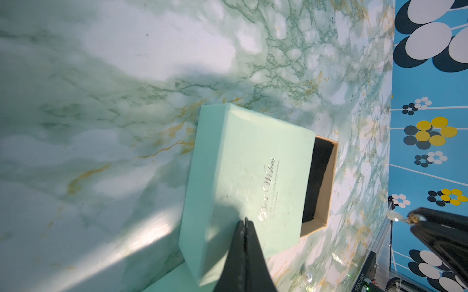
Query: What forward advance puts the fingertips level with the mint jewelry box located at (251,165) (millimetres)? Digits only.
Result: 20
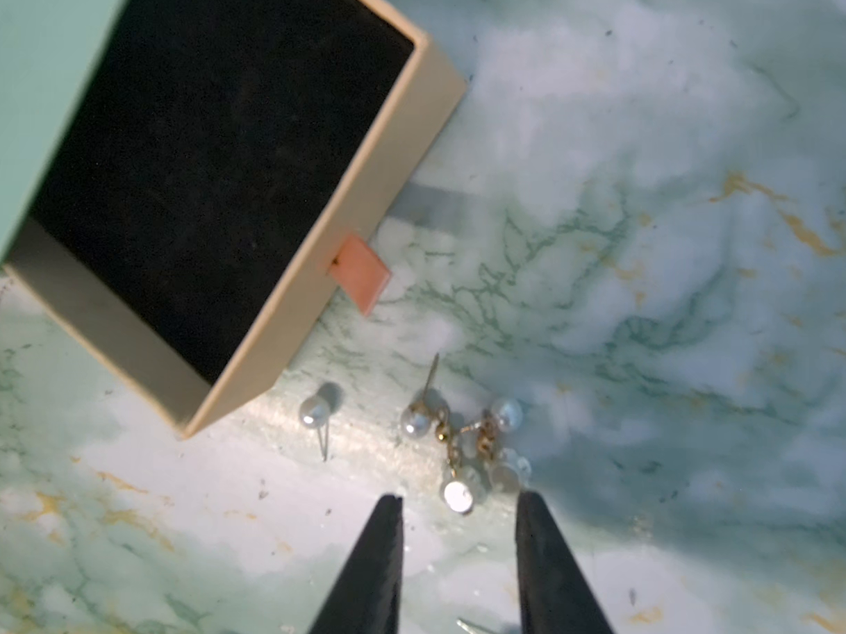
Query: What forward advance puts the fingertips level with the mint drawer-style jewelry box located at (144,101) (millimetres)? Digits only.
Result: 37
